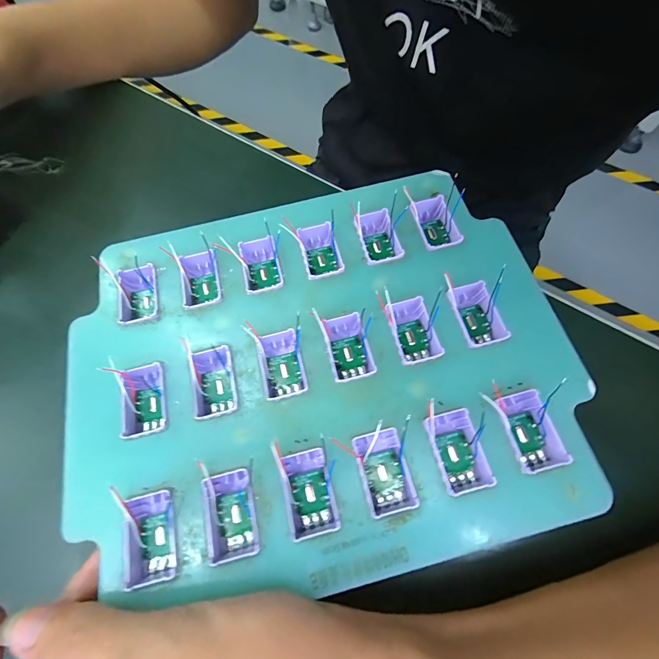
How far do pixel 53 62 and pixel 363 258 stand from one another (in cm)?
26.1

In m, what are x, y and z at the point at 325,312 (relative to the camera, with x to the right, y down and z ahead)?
(-0.002, -0.008, 0.155)

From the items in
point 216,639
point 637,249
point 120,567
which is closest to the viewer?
point 216,639

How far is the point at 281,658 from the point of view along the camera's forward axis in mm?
94

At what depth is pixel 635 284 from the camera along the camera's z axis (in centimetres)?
145.6

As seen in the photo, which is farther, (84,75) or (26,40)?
(84,75)

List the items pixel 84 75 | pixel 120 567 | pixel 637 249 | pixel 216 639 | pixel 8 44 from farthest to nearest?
pixel 637 249
pixel 84 75
pixel 8 44
pixel 120 567
pixel 216 639

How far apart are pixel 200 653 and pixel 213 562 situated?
0.027 meters

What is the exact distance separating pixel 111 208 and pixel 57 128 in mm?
86

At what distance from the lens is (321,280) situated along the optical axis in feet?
0.532

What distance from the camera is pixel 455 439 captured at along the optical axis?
14.0cm

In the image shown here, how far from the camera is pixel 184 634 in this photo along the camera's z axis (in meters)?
0.098

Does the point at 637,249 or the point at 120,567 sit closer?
the point at 120,567

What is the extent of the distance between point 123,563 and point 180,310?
106mm

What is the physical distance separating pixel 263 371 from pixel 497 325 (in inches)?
4.49

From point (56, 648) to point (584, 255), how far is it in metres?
2.192

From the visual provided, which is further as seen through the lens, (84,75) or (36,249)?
(84,75)

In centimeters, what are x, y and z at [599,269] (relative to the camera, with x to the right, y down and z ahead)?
(137.7, -30.7, 161.5)

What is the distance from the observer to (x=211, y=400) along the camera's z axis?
152mm

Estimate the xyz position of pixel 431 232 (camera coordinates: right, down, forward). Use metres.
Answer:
(0.057, -0.055, 0.179)

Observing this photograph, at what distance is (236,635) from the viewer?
9.8cm

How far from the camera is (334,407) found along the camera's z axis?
0.461 feet

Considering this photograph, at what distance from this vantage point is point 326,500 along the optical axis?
0.133 metres
